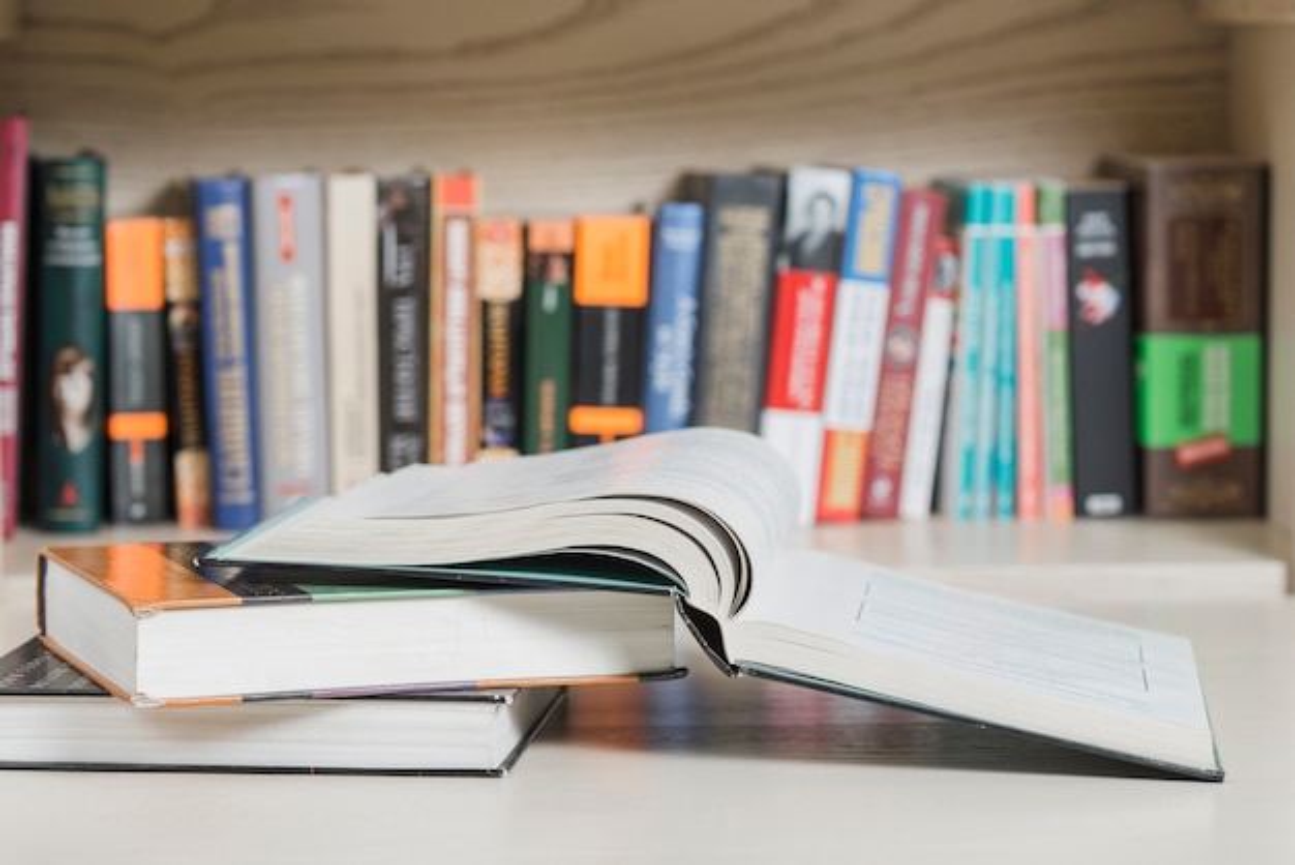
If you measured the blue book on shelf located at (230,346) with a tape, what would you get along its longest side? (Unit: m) Estimated 0.2 meters.
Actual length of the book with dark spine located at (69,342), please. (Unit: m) Looks like 0.2 meters.
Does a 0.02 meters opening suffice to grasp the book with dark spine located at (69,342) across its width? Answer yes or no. No
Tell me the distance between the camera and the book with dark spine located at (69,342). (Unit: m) The depth is 1.6 meters.
